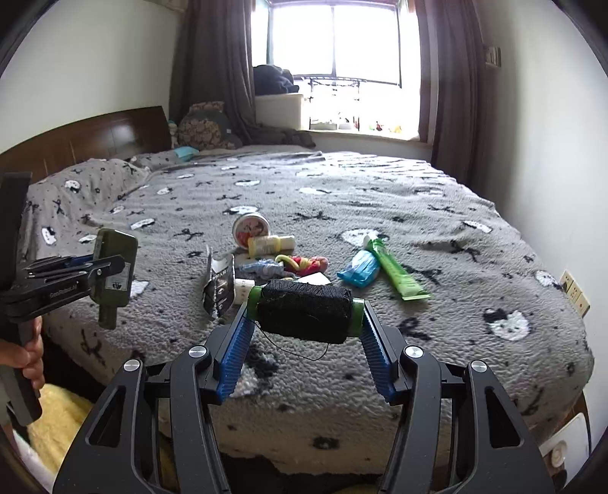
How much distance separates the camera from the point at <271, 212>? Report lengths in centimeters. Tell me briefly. Around 55.7 centimeters.
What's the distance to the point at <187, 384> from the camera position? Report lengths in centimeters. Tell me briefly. The point at <187, 384> sits about 5.7 centimeters away.
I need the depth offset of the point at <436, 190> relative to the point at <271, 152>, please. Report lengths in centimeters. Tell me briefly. Around -69.0 centimeters, I think.
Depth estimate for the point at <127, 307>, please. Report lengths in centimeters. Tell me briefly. 27.8 centimeters.
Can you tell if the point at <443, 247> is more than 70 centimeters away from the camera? No.
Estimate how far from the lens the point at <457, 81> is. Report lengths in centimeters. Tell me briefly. Approximately 107.3 centimeters.
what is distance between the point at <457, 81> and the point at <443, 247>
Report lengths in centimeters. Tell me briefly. My estimate is 160.7 centimeters.
